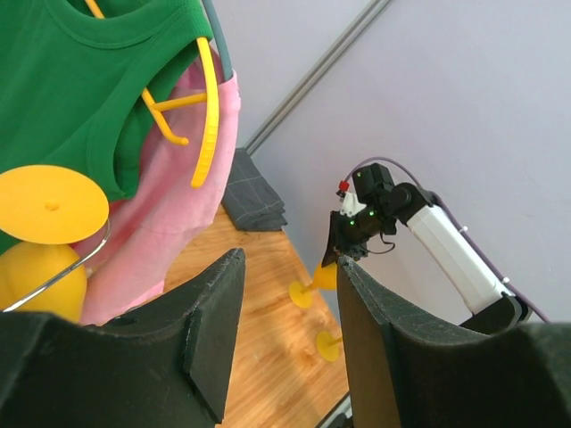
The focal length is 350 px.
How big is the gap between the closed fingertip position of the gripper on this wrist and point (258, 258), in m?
0.719

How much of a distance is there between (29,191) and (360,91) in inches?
30.67

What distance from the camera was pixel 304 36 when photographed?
0.813 metres

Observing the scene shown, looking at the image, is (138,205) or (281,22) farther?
(281,22)

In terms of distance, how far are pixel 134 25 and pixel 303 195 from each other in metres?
0.756

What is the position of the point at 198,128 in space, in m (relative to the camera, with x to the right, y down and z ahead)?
(-0.078, -0.075, 0.294)

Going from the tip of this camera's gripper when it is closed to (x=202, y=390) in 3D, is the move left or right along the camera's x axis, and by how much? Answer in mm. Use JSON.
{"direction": "left", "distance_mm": 21}

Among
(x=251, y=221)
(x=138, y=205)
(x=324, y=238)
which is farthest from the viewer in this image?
(x=324, y=238)

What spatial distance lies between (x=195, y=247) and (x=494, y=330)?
56.6 cm

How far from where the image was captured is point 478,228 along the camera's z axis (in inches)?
29.19

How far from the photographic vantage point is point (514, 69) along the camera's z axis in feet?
2.207

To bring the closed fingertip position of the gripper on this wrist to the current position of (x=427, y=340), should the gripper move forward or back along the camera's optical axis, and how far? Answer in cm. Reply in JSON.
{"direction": "back", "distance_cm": 8.8}

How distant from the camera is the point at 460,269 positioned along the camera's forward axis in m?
0.525

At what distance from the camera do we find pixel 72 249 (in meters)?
0.328

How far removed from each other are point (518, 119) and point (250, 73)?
58.4 cm

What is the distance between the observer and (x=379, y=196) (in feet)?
2.080

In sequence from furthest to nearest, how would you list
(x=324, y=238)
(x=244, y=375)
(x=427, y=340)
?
(x=324, y=238)
(x=244, y=375)
(x=427, y=340)

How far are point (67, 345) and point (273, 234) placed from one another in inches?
35.93

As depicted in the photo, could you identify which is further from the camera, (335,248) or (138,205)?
(335,248)

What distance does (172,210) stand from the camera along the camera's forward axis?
315 millimetres

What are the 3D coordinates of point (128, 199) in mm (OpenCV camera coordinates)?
(-168, -19, 360)

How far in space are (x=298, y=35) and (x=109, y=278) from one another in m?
0.685

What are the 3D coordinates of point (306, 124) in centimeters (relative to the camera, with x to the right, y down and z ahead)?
(4.3, -25.9, 97.3)

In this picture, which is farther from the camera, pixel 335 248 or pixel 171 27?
pixel 335 248

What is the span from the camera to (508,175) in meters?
0.697

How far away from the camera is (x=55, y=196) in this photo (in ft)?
0.840

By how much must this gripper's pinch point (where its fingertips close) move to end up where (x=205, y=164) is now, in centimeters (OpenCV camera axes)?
(-6.3, -5.8, 11.3)
